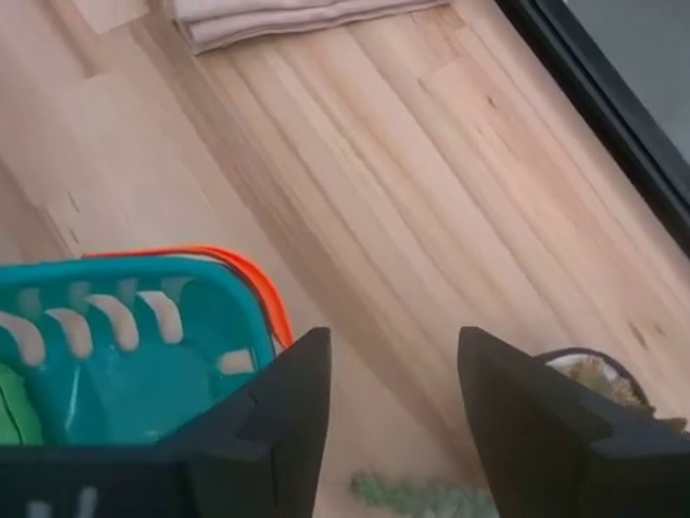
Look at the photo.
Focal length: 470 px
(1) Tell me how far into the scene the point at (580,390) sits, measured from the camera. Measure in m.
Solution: 0.072 m
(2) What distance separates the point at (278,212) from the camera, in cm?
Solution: 32.3 cm
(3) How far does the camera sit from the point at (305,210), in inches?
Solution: 12.8 in
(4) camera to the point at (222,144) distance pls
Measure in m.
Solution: 0.326 m
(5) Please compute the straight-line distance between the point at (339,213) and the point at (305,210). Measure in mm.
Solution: 24 mm
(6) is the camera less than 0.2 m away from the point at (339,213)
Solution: No
